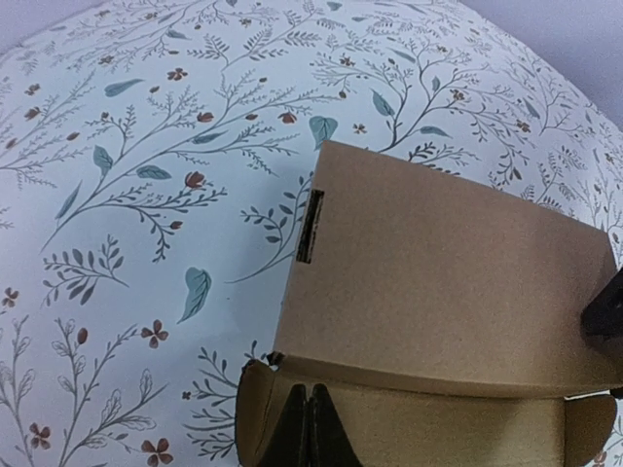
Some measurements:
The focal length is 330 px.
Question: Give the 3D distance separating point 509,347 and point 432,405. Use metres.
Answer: Roughly 0.044 m.

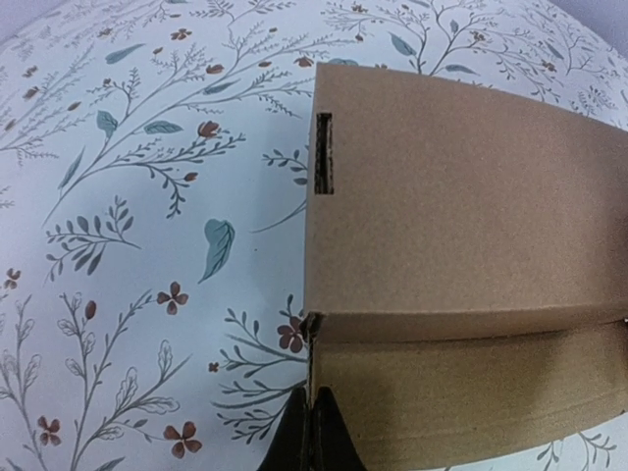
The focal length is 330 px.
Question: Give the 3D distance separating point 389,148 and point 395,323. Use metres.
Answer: Roughly 0.049 m.

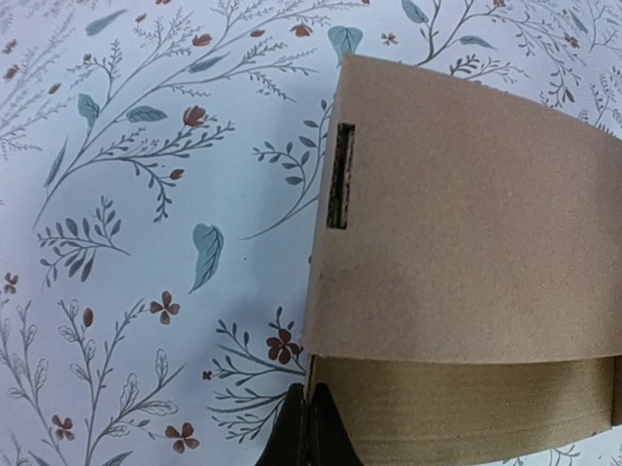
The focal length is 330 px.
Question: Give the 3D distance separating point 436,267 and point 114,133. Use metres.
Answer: Roughly 0.154 m.

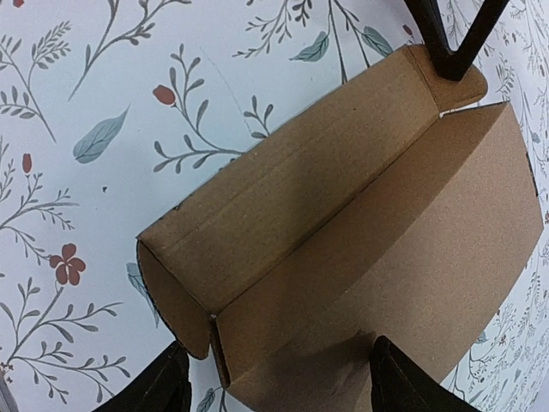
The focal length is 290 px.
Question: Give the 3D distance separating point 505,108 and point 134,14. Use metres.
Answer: Roughly 0.185 m.

